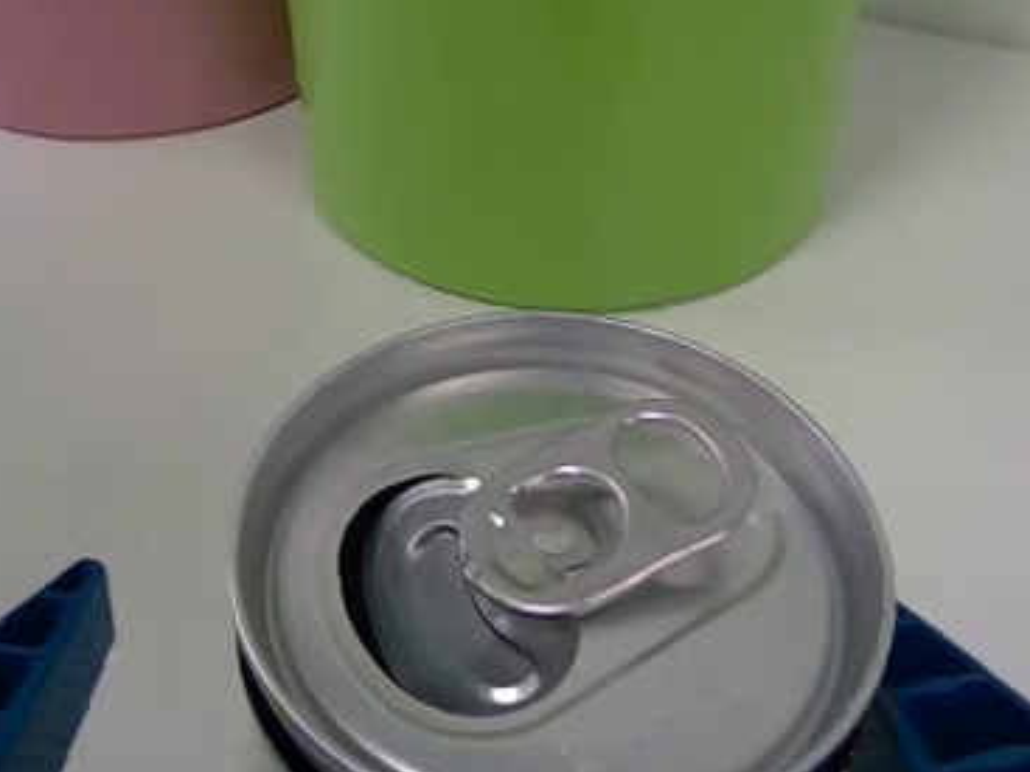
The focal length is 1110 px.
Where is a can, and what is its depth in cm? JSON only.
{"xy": [548, 706], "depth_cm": 7.8}
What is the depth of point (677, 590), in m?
0.085
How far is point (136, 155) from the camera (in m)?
0.340
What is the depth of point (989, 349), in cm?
26.2
